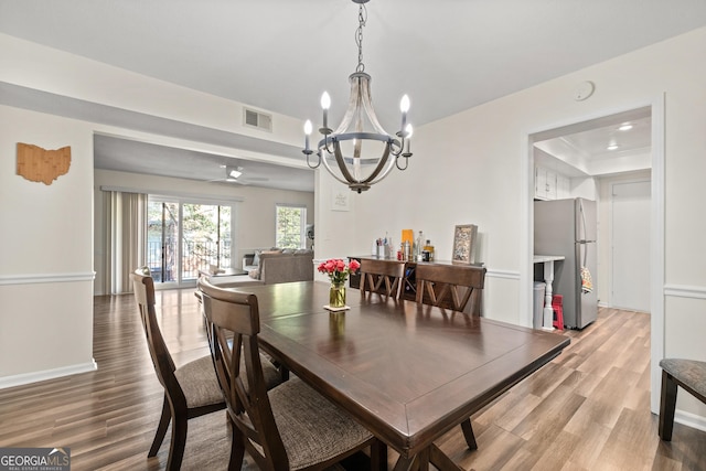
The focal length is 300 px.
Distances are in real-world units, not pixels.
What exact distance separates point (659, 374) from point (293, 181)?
251 inches

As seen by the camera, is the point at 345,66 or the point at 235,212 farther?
the point at 235,212

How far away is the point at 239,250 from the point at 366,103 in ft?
21.0

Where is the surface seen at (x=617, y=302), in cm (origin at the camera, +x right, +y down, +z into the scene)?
(425, 108, 485)

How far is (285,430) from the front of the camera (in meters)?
1.09

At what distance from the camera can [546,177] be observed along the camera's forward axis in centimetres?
451

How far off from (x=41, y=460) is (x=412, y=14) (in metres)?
3.19

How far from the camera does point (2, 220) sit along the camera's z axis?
233cm

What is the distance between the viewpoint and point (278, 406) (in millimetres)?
1225

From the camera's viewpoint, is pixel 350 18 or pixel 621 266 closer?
pixel 350 18

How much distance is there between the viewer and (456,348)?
1191mm

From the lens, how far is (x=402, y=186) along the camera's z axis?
12.6 ft

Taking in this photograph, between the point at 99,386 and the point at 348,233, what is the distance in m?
3.05

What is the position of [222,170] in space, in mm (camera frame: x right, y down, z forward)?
(-2497, -1243, 5758)

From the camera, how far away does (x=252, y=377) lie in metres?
0.92

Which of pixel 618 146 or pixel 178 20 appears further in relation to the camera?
pixel 618 146

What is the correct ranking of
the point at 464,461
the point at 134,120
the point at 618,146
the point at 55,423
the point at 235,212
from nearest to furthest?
the point at 464,461 < the point at 55,423 < the point at 134,120 < the point at 618,146 < the point at 235,212

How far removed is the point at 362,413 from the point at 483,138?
114 inches

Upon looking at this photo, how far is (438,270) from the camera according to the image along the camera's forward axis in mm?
2004

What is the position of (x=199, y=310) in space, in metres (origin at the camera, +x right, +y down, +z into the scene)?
(-2.36, 1.15, 4.62)

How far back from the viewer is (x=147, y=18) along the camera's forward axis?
181 centimetres

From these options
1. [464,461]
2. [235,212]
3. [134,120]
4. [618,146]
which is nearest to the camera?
[464,461]

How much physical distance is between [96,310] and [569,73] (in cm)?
649
